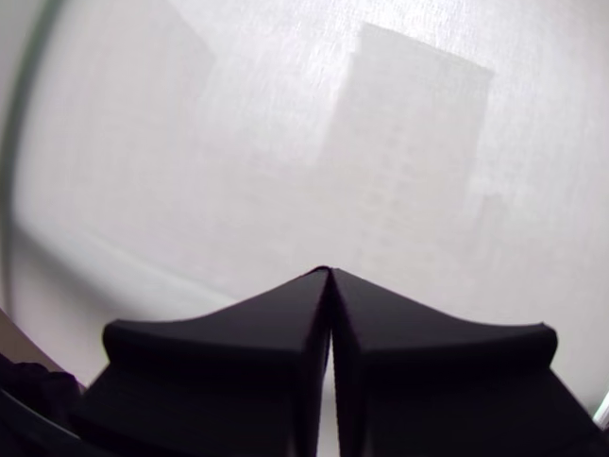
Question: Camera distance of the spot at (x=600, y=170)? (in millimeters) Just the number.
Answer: 339

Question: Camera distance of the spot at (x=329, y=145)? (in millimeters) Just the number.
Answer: 381

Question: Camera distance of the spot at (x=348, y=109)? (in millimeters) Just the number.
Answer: 370

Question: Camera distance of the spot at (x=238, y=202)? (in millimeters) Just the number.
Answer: 406

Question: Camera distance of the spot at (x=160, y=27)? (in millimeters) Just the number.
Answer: 378

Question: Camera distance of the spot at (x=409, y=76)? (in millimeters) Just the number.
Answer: 354

